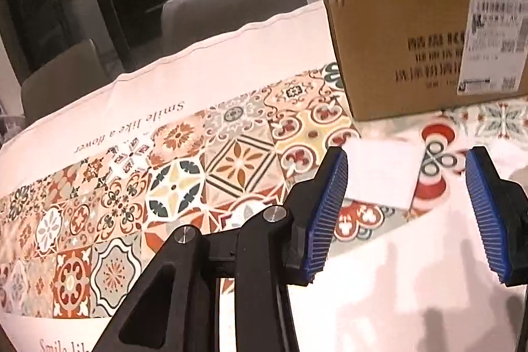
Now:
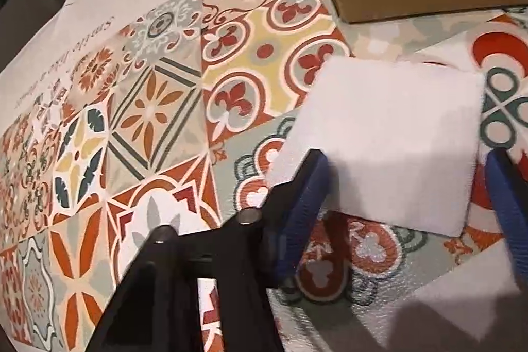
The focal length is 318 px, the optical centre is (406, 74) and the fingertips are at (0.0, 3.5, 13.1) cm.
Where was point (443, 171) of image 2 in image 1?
[402, 185]
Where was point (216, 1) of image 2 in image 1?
[274, 103]
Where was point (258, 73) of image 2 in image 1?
[310, 145]
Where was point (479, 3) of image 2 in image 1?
[428, 108]
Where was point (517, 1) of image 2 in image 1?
[450, 104]
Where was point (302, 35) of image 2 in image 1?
[333, 127]
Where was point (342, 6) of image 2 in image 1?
[355, 112]
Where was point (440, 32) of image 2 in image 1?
[404, 125]
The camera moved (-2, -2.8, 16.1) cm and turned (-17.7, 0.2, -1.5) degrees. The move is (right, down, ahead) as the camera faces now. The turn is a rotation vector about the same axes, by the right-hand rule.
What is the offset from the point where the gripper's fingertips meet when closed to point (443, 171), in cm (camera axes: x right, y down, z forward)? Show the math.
Same point in image 1: (402, 185)
Lens distortion: small
Corrected for the turn = (402, 185) rotated by (17.7, -0.2, 1.5) degrees = (400, 82)
Disparity in y = 82 − 171 = -89 px
Pixels from centre = 82 − 74 = 8 px
Depth = (focal length × move down − pixels from centre × move ahead) ÷ disparity = (318 × (-2.8) − 8 × 16.1) ÷ (-89) = (-890.4 − 128.8) ÷ (-89) = -1019.2 ÷ (-89) = 11.5 cm
Right of the camera = (x − centre x) × depth ÷ focal length = (443 − 406) × 11.5 ÷ 318 = 1.3 cm
Down from the camera = (y − centre y) × depth ÷ focal length = (171 − 74) × 11.5 ÷ 318 = 3.5 cm
Offset = (right, down, depth) − fingertips = (1.3, 3.5, 11.5) − (0.0, 3.5, 13.1) = (1.3, 0.0, -1.6) cm
Is that point where the fingertips would close? yes
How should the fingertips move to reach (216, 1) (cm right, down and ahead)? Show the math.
Same point in image 1: (274, 103)
Lens distortion: too large to triangulate
Depth by eye ≈ 21.7 cm
Right of the camera ≈ -15.2 cm
Down from the camera ≈ -5.9 cm
Offset = (right, down, depth) − fingertips = (-15.2, -5.9, 21.7) − (0.0, 3.5, 13.1) = (-15.2, -9.4, 8.6) cm
Is that point where the fingertips would close? no
